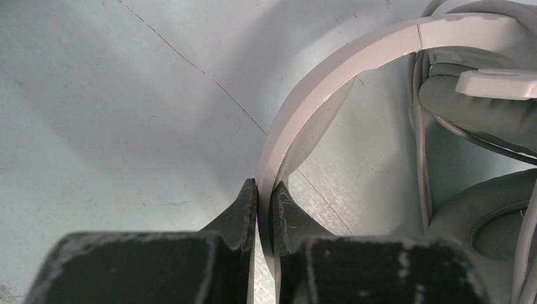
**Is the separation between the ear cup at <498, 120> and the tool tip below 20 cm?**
yes

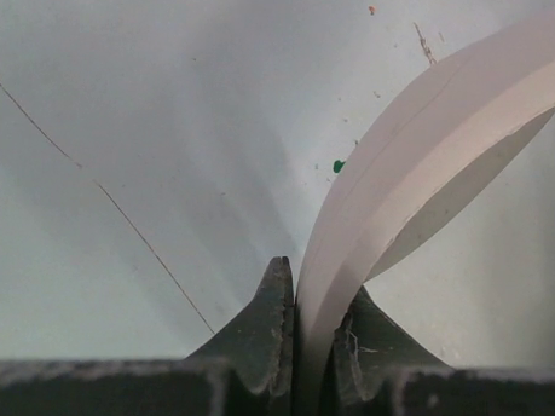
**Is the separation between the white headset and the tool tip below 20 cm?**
yes

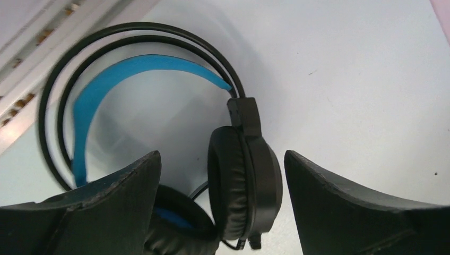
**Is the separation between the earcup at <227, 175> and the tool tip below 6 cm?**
yes

